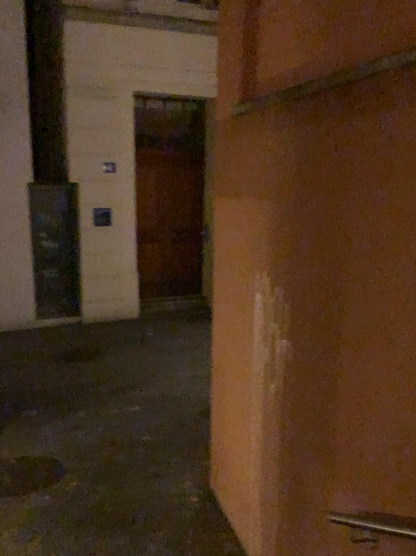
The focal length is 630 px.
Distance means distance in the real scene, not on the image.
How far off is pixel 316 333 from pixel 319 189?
0.57m

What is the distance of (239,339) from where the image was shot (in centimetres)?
351

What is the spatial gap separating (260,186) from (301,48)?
0.66m

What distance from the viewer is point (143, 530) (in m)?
3.77

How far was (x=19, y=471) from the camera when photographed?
4575mm

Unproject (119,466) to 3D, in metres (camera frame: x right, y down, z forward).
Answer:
(-0.66, 1.40, 4.65)

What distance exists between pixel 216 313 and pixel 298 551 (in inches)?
58.3

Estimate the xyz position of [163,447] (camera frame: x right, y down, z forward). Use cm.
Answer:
(-35, 135, 495)

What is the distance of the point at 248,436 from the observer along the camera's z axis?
3.37 meters

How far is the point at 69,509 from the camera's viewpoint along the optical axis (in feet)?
13.2

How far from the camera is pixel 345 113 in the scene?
225 centimetres

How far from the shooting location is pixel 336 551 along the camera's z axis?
7.78 ft

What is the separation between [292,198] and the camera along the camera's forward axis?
2704mm

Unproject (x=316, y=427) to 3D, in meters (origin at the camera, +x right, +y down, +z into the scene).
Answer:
(0.44, 0.61, 2.53)

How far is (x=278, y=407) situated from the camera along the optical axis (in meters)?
2.91

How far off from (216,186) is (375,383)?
6.54ft

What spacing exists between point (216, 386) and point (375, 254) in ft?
6.55
